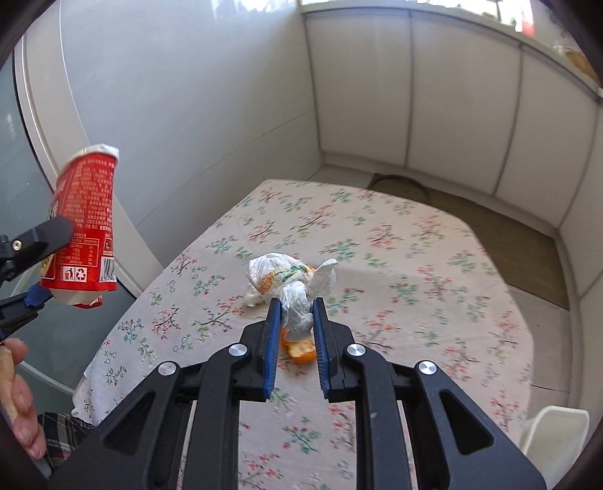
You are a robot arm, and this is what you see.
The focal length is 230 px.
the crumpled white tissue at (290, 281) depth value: 0.14 meters
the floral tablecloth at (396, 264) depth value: 0.31 meters
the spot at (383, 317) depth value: 0.27 meters
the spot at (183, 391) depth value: 0.06 meters
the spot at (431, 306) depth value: 0.26 meters
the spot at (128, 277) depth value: 0.32 meters
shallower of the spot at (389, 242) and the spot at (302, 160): the spot at (389, 242)
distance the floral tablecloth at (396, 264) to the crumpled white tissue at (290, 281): 0.22 meters
